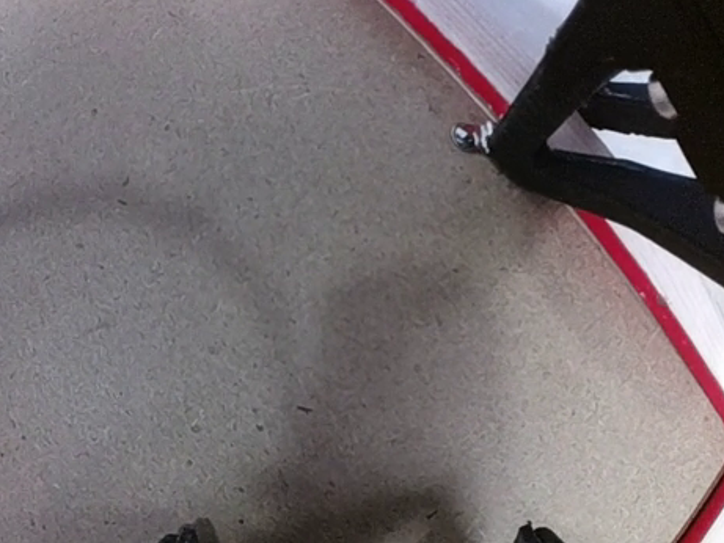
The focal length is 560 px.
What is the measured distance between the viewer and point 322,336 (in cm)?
11.2

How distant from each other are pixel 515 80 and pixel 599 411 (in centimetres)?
8.7

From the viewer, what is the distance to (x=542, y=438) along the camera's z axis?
4.71 inches

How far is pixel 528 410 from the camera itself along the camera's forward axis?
0.120 meters

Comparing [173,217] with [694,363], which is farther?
[694,363]

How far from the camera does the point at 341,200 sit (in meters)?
0.119

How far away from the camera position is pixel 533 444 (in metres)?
0.119

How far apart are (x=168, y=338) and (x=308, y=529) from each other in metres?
0.048

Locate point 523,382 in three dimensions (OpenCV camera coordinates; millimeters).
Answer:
(37, 25, 121)

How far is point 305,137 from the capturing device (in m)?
0.120

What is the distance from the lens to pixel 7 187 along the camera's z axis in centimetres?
10.2

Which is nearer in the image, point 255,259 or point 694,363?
point 255,259

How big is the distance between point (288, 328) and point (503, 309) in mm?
49

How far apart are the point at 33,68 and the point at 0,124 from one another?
0.052ft

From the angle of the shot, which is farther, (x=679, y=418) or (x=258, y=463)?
(x=679, y=418)

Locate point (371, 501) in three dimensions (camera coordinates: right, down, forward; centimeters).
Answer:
(0.2, 4.7, 10.7)

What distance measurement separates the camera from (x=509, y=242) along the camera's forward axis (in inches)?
5.01

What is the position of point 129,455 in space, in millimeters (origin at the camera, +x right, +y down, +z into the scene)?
(-45, 36, 98)

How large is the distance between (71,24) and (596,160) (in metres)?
0.124

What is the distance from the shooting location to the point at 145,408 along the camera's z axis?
3.95 inches

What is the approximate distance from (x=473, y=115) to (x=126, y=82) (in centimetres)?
8.3
